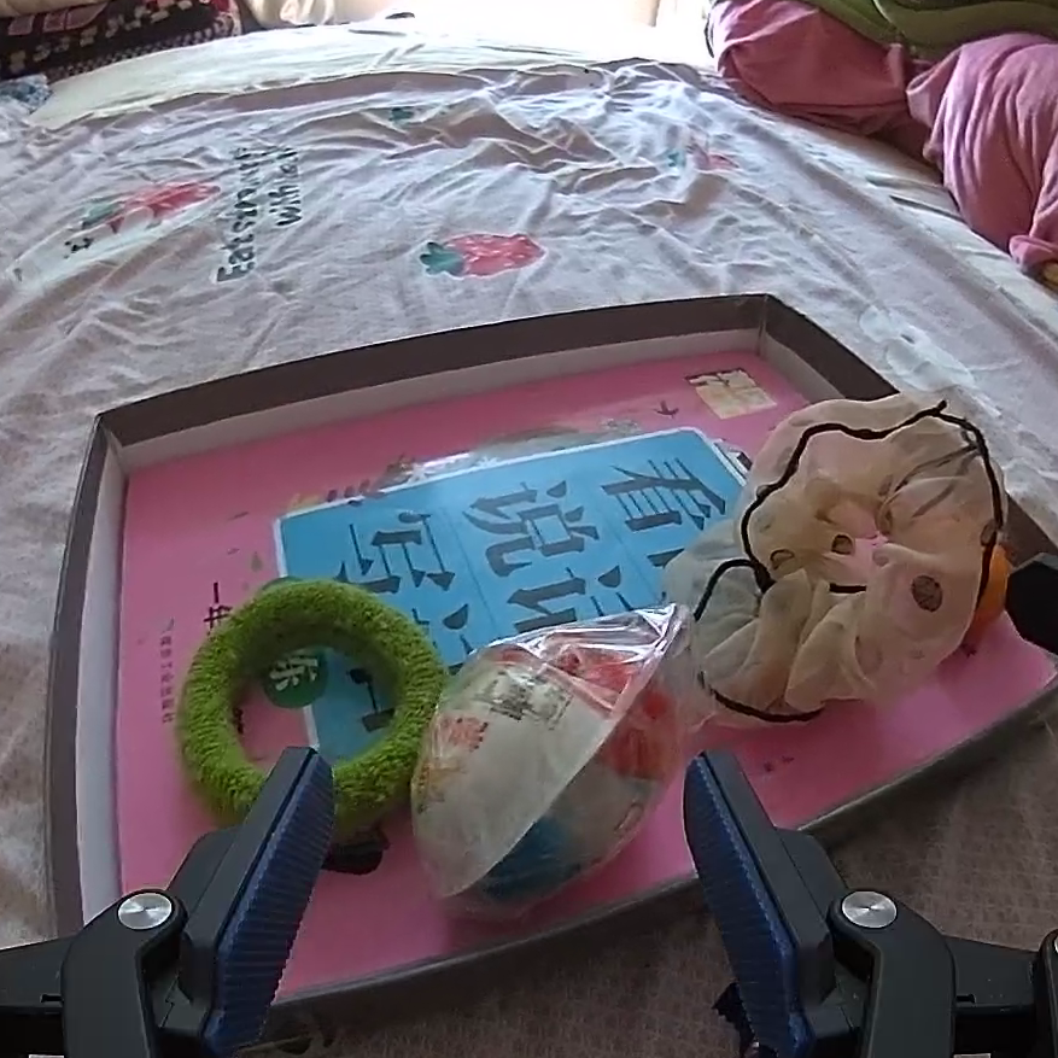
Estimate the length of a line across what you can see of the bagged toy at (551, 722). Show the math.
Actual size: about 5.2 cm
Edges: (532, 631), (584, 875)
Size in pixels = sqrt((584 - 532)^2 + (875 - 631)^2) = 249 px
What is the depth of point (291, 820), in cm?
9.8
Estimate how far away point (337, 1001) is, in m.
0.122
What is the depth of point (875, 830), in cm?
17.4
